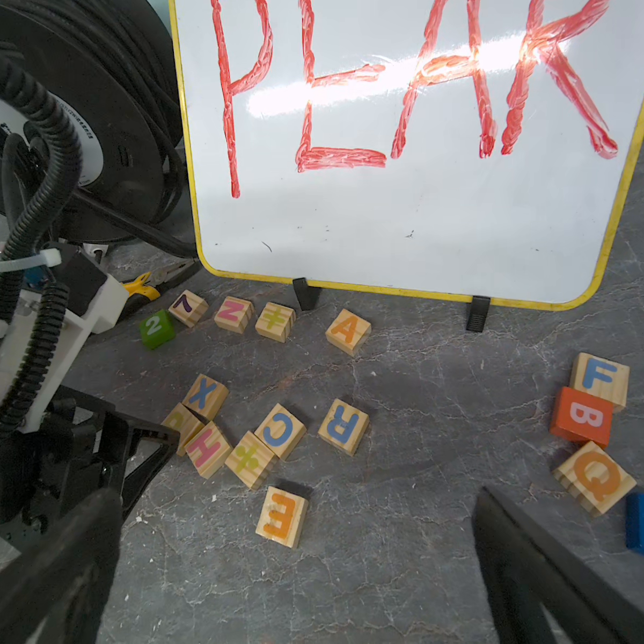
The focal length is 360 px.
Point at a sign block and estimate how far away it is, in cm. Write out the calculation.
Pixel: (597, 481)
Edges: (575, 497), (614, 461)
Span in pixels = sqrt((614 - 575)^2 + (497 - 461)^2) = 53 px
True span ≈ 3.3 cm
Distance = focal length * true span / span in pixels = 360 * 3.3 / 53 = 22.4 cm
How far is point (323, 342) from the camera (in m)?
0.342
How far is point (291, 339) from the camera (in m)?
0.352
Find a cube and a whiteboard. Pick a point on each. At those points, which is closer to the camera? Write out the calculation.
Cube: at (582, 414), depth ≈ 24.7 cm
Whiteboard: at (371, 197), depth ≈ 31.1 cm
Comparison: 24.7 < 31.1
Answer: cube
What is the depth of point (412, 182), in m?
0.296
